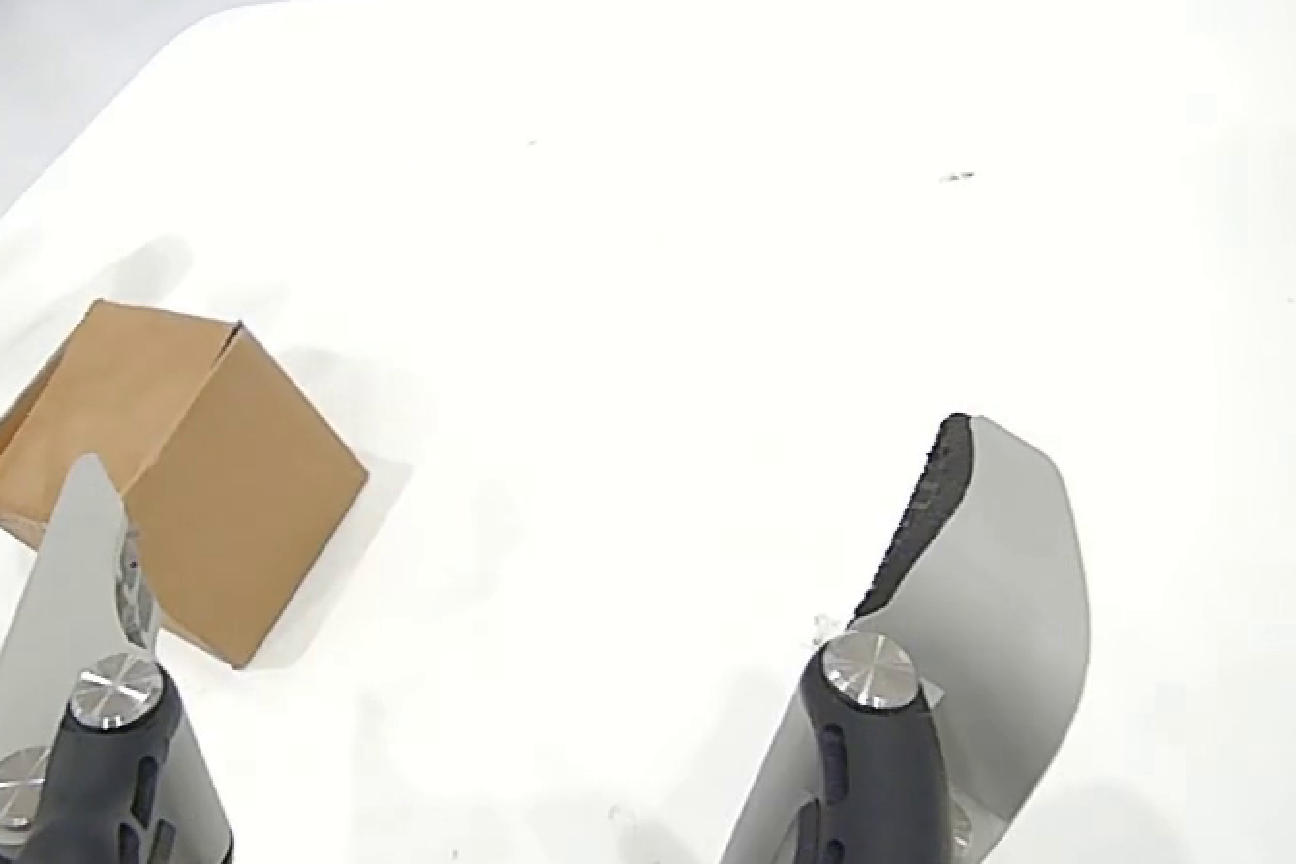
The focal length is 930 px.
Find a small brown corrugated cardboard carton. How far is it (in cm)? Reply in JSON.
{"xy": [233, 483], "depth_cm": 27.9}
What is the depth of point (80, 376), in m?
0.294
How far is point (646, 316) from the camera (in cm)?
31.8
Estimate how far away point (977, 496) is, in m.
0.097
